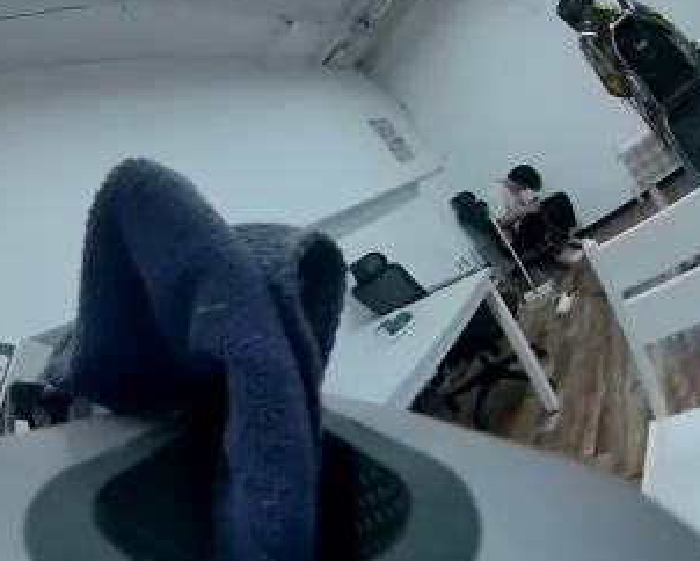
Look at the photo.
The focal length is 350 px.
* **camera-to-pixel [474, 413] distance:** 1.85 m
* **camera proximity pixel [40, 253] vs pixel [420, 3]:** pixel [40, 253]
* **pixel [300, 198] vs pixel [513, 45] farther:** pixel [513, 45]
